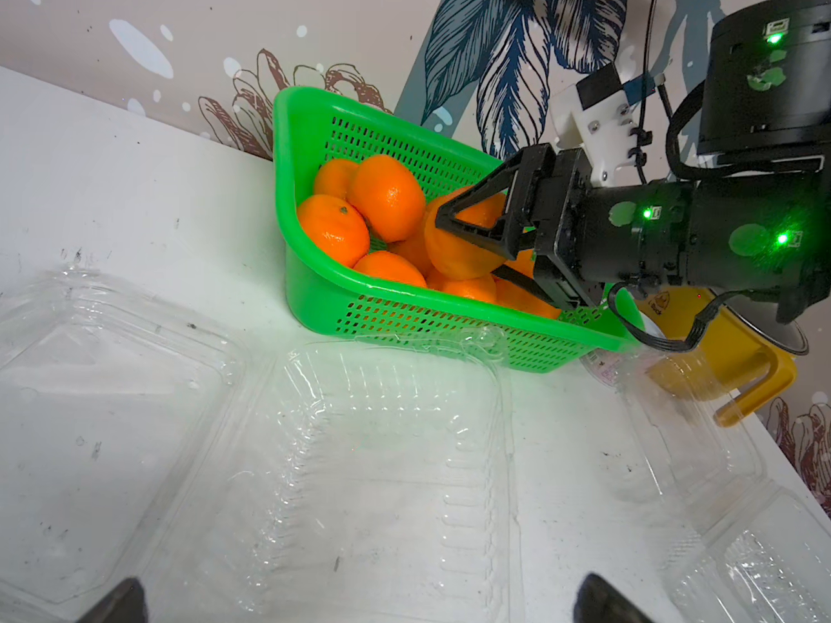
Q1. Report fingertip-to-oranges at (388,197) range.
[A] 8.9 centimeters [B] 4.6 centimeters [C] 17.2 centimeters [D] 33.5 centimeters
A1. D

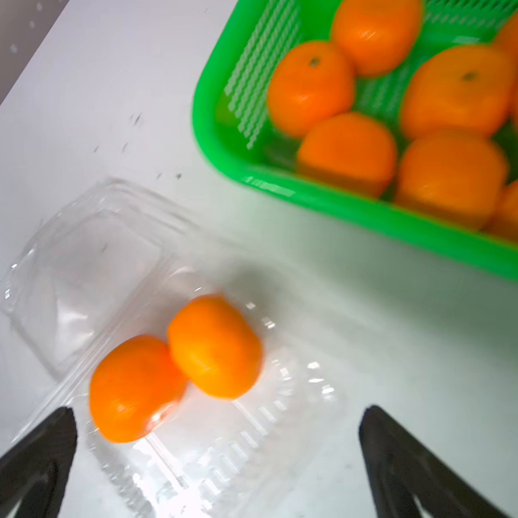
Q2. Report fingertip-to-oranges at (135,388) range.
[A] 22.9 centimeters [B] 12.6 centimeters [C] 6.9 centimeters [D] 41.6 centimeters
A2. B

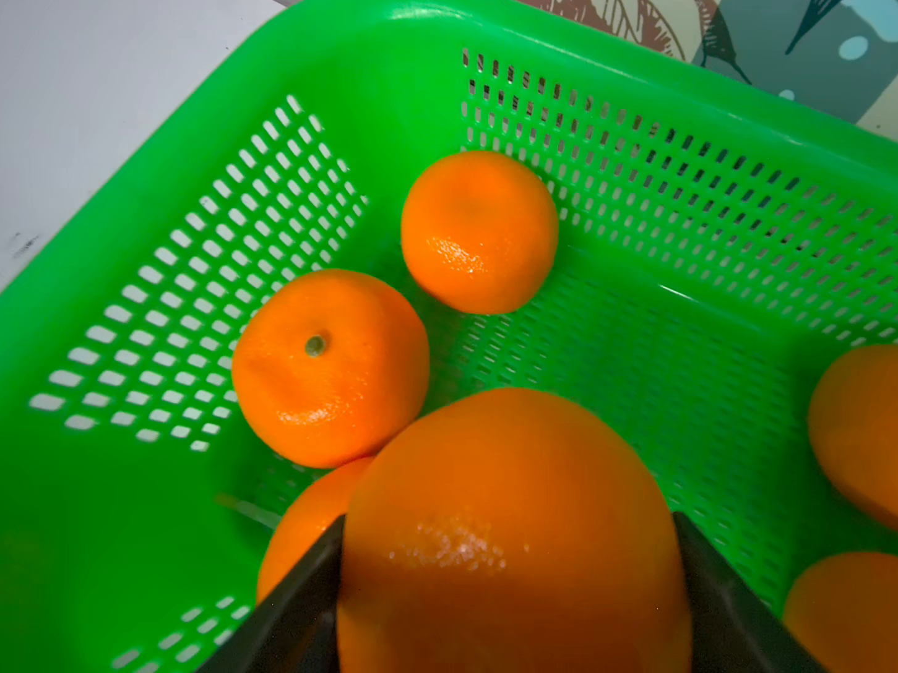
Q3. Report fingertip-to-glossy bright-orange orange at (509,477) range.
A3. 3.1 centimeters

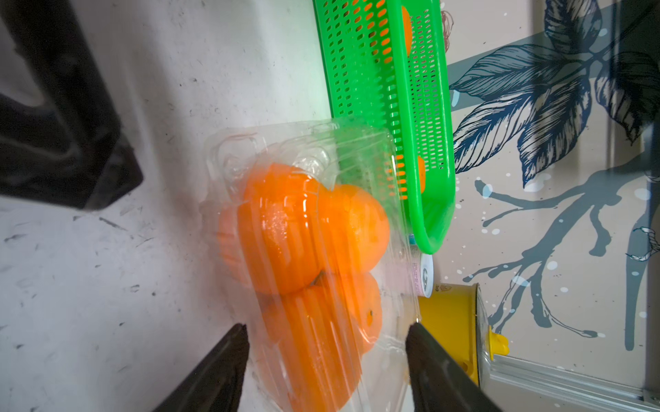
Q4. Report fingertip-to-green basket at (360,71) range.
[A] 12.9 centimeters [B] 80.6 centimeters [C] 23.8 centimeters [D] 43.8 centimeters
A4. C

